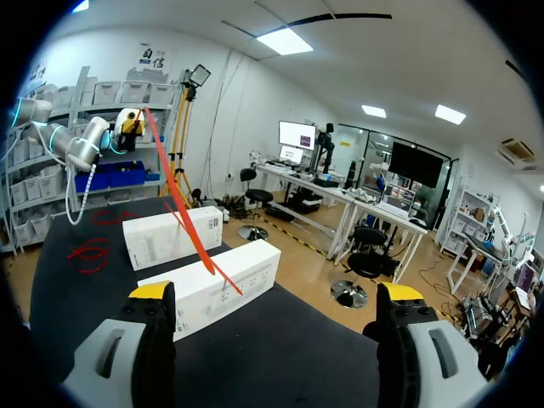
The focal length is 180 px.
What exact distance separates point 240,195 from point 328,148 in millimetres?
1874

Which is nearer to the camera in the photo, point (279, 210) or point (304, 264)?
point (304, 264)

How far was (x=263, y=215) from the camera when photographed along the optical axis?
2.815m

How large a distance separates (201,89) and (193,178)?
1360 millimetres

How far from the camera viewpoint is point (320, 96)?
3.883 meters

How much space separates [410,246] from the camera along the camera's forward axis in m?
1.596

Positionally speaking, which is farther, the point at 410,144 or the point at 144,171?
the point at 410,144

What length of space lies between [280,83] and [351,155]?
3311 millimetres

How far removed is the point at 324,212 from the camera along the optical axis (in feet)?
11.567

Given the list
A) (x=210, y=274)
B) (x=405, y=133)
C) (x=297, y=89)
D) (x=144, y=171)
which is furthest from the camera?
(x=405, y=133)

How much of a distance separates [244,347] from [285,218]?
2.577m

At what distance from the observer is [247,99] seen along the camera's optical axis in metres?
2.695

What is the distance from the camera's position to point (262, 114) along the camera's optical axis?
10.050ft

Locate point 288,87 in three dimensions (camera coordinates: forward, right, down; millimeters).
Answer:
(3234, 259, -2602)

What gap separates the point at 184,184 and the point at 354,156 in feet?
16.142

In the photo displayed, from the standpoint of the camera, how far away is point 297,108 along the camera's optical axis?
12.215 feet

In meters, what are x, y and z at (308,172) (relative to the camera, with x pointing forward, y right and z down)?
(2.116, 0.391, -0.421)

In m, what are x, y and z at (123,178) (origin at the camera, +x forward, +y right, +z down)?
(1.282, -1.516, -0.287)

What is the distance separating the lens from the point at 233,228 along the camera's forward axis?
2.270 metres

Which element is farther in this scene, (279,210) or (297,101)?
(297,101)

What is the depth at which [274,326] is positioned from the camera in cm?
29.8

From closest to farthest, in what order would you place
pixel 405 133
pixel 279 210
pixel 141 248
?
1. pixel 141 248
2. pixel 279 210
3. pixel 405 133

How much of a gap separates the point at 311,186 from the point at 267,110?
2120mm
